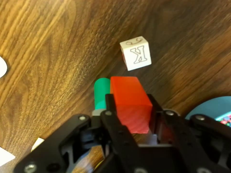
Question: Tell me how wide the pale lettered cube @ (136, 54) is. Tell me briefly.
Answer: I'd put it at 1.3 inches.

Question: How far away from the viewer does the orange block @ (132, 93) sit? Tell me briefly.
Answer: The camera is 6.1 inches from the orange block @ (132, 93).

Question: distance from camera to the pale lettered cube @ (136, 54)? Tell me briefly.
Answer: About 8.3 inches from the camera.

